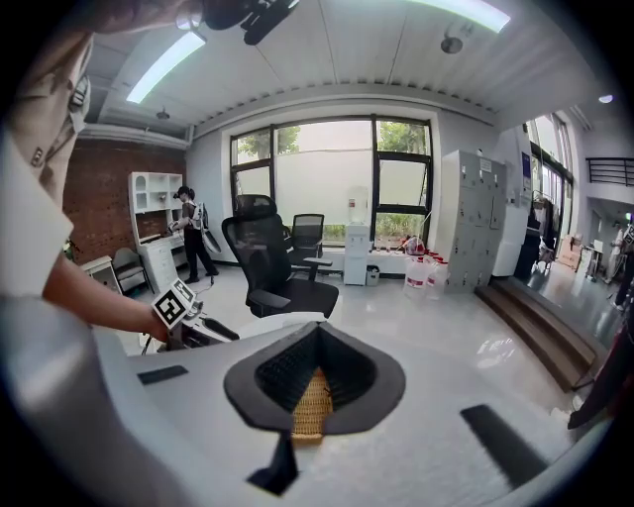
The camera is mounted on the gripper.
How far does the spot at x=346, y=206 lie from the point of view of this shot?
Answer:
around 94.8 inches
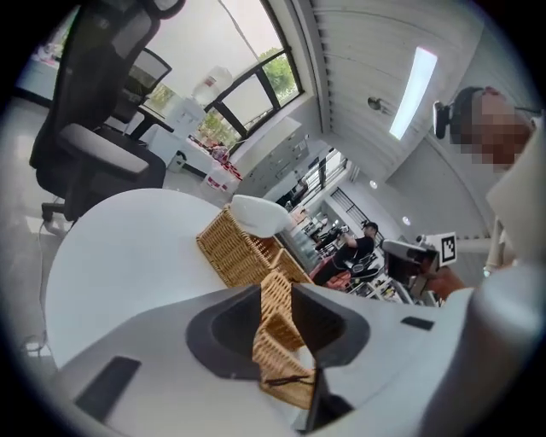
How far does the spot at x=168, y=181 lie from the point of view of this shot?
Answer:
around 48.6 inches
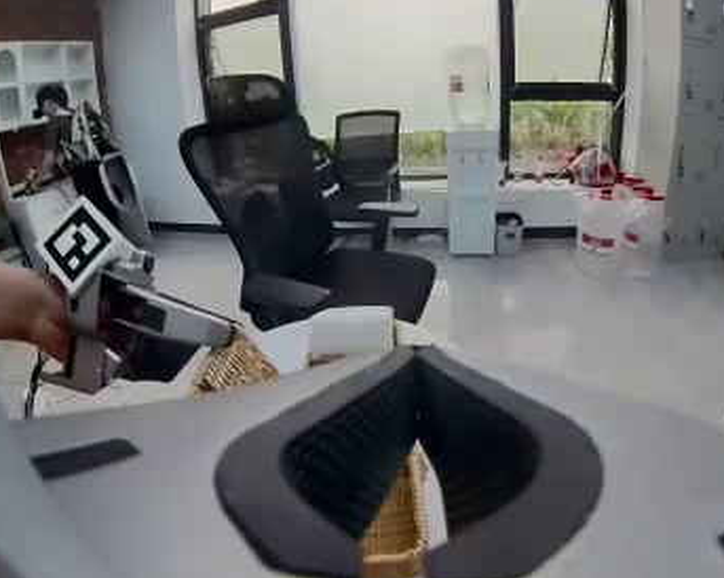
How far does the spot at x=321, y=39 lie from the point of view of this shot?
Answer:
around 80.2 inches
